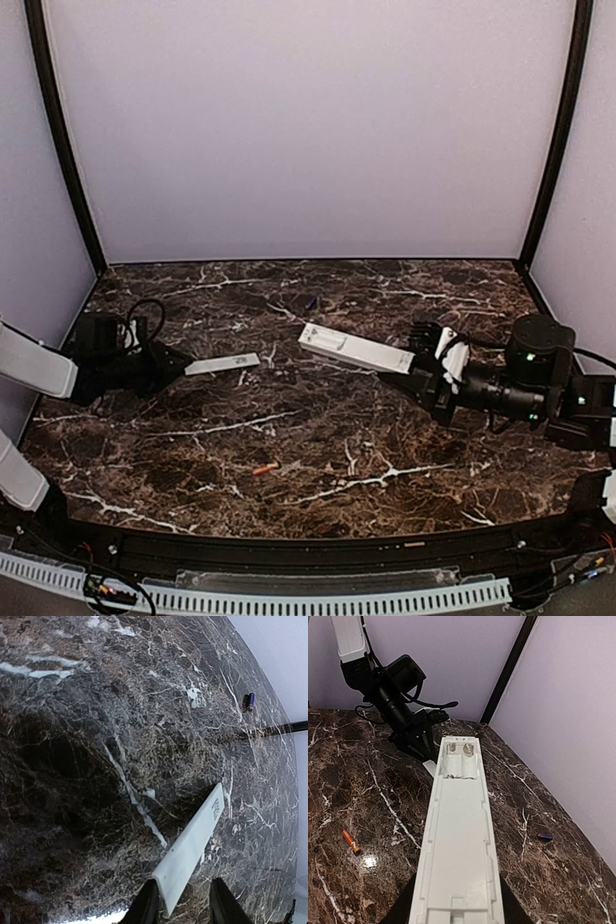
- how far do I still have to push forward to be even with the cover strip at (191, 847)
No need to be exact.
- 4 cm
